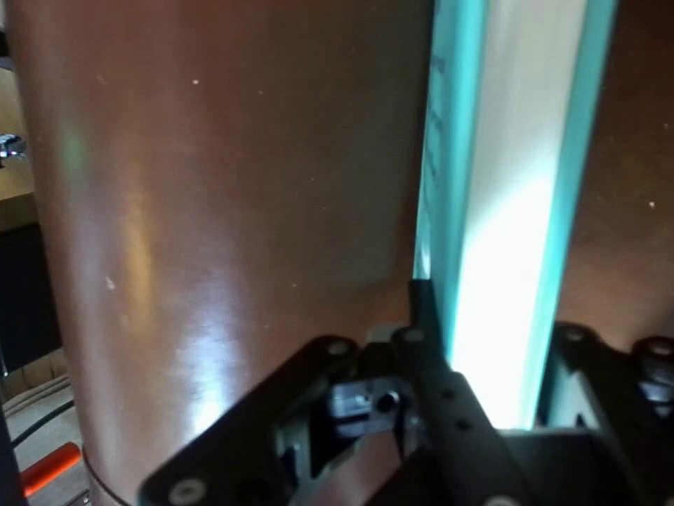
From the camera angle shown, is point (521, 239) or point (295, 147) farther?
point (295, 147)

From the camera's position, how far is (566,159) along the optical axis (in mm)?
109

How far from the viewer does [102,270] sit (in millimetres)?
212

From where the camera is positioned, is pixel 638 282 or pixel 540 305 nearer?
pixel 540 305

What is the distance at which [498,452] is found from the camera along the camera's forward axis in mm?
78

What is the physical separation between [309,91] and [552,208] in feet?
0.31

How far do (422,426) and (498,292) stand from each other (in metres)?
0.04

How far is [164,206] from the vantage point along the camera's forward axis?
0.19 metres

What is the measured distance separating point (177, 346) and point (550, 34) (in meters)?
0.18

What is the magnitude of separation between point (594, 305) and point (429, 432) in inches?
5.98

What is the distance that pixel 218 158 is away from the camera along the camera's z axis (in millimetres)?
185

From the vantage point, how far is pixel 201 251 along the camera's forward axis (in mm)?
203

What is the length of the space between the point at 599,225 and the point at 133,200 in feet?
0.57

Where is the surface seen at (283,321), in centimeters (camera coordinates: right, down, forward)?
(-2.2, 2.9, 21.8)

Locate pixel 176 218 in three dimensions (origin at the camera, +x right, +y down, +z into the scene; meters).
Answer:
(-0.059, -0.013, 0.196)

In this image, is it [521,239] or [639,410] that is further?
[521,239]

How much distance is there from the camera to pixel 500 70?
10.5 cm

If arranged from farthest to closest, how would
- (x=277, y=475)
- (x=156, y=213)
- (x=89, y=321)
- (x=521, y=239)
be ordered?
(x=89, y=321) > (x=156, y=213) > (x=521, y=239) > (x=277, y=475)

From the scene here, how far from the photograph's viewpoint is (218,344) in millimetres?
220

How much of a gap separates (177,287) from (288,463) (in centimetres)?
12.6

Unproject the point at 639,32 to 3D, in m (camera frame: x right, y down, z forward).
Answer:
(0.097, -0.071, 0.161)

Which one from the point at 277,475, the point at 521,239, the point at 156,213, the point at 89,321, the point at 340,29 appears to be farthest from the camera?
the point at 89,321

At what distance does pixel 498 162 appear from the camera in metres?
0.11
